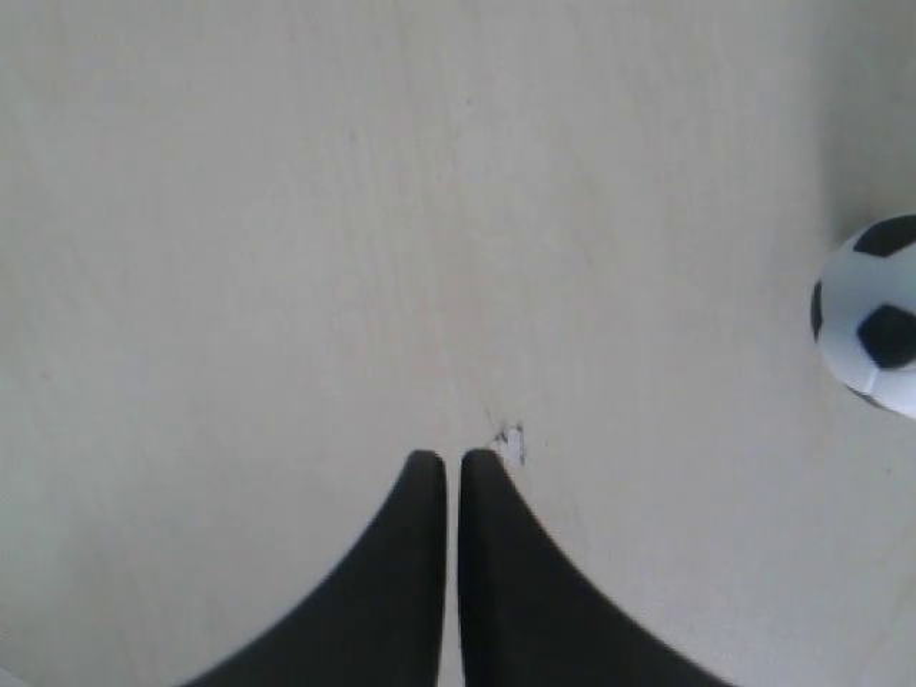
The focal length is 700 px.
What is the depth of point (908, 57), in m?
0.123
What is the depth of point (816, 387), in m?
0.145
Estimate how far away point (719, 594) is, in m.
0.167
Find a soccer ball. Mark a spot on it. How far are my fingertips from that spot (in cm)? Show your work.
Where the fingertips would meet: at (453, 500), depth ≈ 12.0 cm
Soccer ball: at (863, 299), depth ≈ 11.3 cm
Forward = object depth - fingertip depth = 11.3 - 12.0 = -0.7 cm
Right of the fingertips ≈ 6.5 cm
Down from the fingertips ≈ -3.4 cm
Distance = sqrt(forward^2 + right^2 + down^2) = sqrt((-0.7)^2 + 6.5^2 + (-3.4)^2) = 7.4 cm
